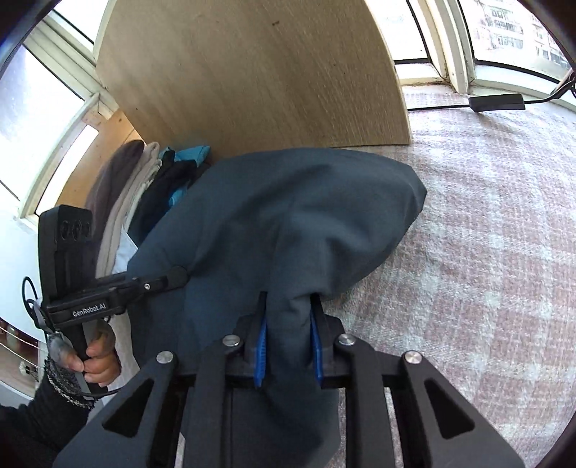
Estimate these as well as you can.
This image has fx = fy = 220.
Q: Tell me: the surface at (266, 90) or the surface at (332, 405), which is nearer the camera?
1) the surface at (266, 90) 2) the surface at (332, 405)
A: 2)
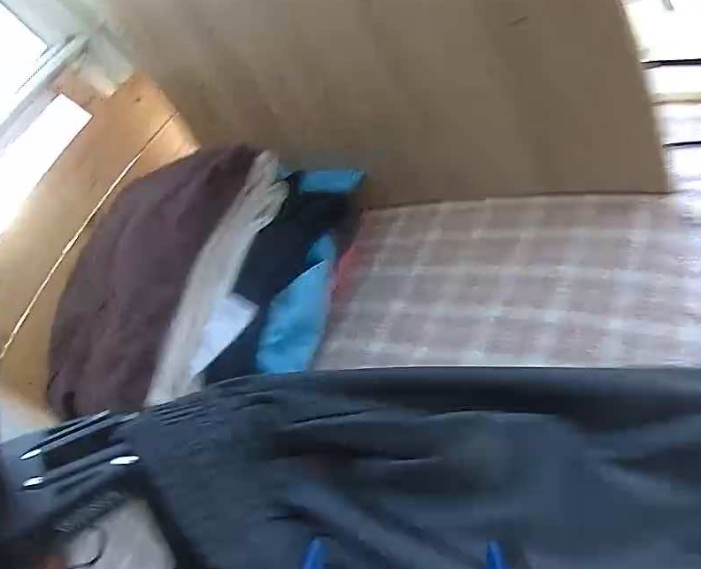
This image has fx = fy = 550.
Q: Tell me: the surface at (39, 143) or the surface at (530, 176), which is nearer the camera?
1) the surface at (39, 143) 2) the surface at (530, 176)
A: 2)
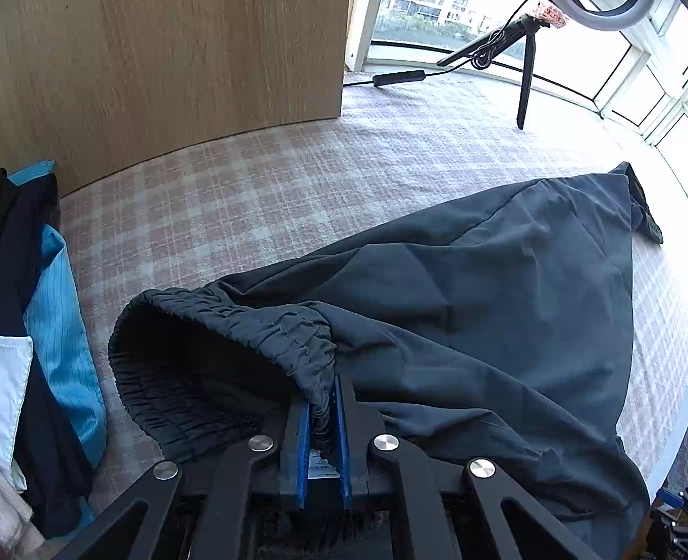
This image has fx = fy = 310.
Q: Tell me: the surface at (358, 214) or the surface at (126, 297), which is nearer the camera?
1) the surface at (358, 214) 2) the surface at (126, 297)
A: 2)
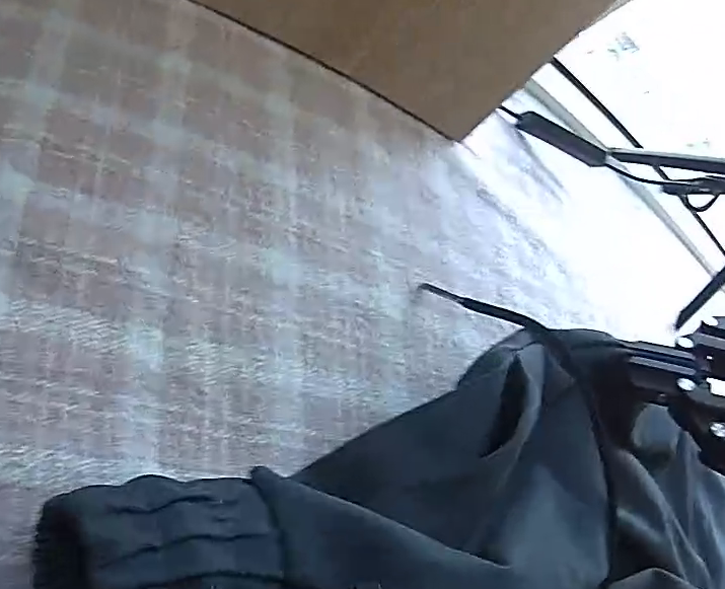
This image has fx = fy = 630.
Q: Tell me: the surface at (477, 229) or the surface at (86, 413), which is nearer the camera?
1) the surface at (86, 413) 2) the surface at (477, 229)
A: 1)
